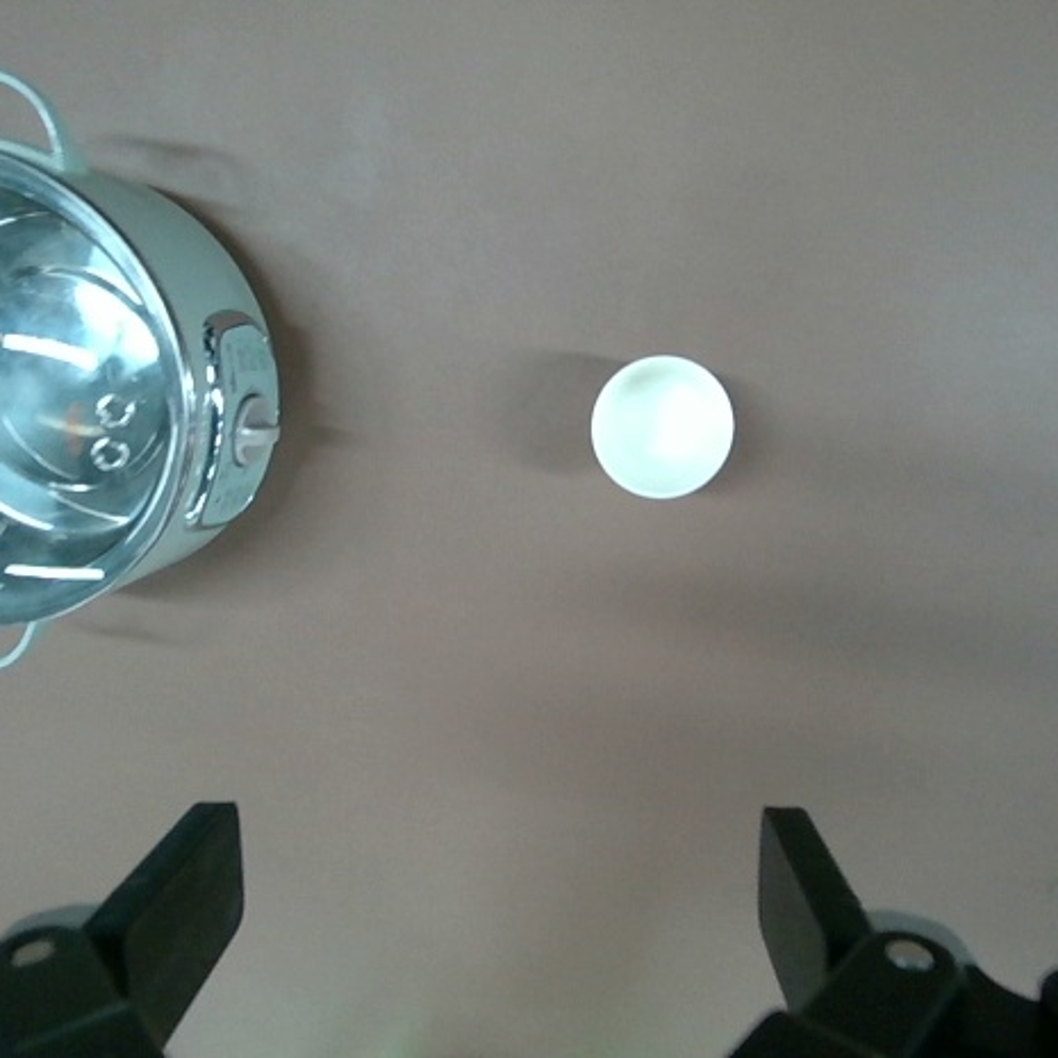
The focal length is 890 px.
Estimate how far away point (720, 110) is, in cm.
52.1
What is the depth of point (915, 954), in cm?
10.4
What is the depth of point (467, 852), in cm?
63.5
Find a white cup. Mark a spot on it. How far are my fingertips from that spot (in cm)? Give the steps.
Where the fingertips would meet: at (500, 855), depth ≈ 16.4 cm
White cup: at (663, 431), depth ≈ 49.7 cm
Forward = object depth − fingertip depth = 49.7 − 16.4 = 33.3 cm
Right of the fingertips ≈ 7.1 cm
Down from the fingertips ≈ -11.3 cm
Straight-line distance = √(forward² + right² + down²) = √(33.3² + 7.1² + (-11.3)²) = 35.9 cm
